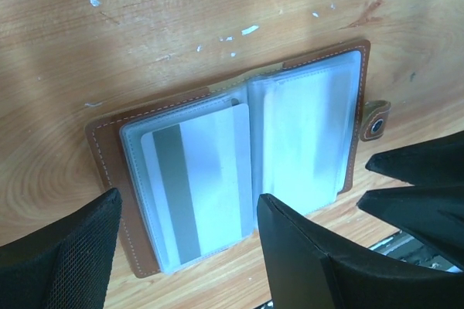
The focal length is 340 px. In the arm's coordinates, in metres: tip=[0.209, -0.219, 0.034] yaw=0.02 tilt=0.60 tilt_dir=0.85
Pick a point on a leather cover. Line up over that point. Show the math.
Leather cover: pixel (102, 129)
Going straight down, the gripper lands at: (176, 182)
Offset right in the picture ≈ -0.030 m
Offset up in the picture ≈ 0.029 m
Picture right, in the arm's axes = (cos(yaw), sin(yaw)) = (cos(0.02), sin(0.02)) = (1.000, 0.020)
Picture up, in the arm's axes = (-sin(yaw), cos(yaw)) = (-0.020, 1.000)
Move = offset right × picture right + offset up × picture up = -0.030 × (1.000, 0.020) + 0.029 × (-0.020, 1.000) = (-0.031, 0.028) m
Goal = tip + move = (0.209, -0.219) + (-0.031, 0.028) = (0.178, -0.191) m
Distance to move = √((-0.031)² + 0.028²) = 0.042 m
Lined up before the move (within 0.02 m)? 0.042 ≥ 0.02, so no
